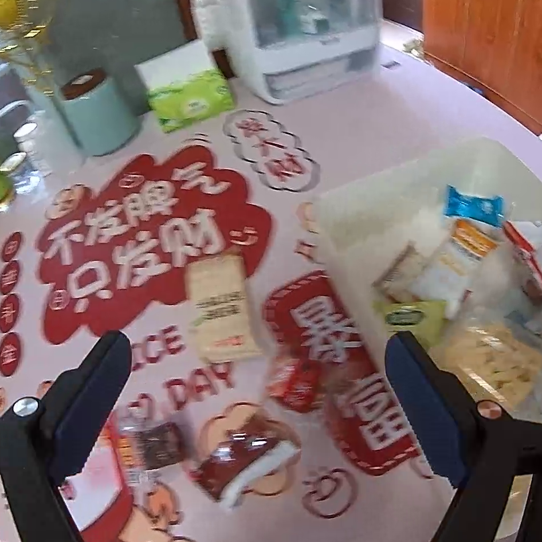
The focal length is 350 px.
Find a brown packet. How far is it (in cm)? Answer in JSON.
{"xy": [148, 443], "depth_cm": 26.3}
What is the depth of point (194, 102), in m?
0.542
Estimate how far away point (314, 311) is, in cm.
33.4
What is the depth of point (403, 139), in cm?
46.2
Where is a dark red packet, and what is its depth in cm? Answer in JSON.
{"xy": [239, 466], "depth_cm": 24.2}
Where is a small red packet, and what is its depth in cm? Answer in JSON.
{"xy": [294, 383], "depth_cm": 26.6}
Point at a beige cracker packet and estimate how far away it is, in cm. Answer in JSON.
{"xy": [222, 305], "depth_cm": 34.1}
